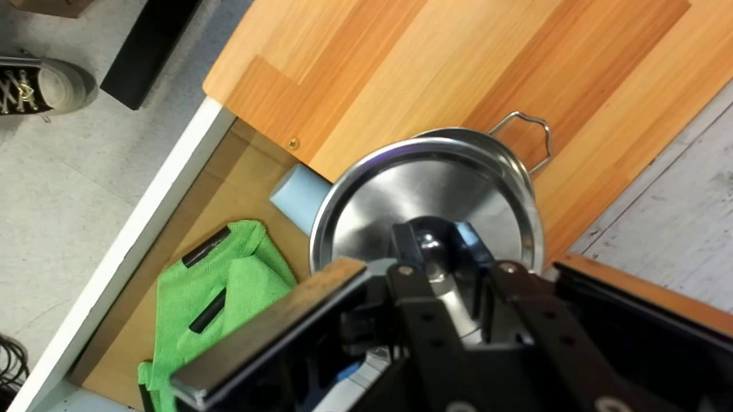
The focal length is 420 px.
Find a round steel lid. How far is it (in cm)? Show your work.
Position in the image: (428, 176)
Edges: (321, 204), (534, 204)
Size in pixels = 534 - 321 = 213 px
Actual size ≈ 9.1 cm
Distance = focal length · actual size / size in pixels = 420 · 9.1 / 213 = 17.9 cm
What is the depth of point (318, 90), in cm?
24.4
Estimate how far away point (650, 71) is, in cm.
24.2
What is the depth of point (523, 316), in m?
0.097
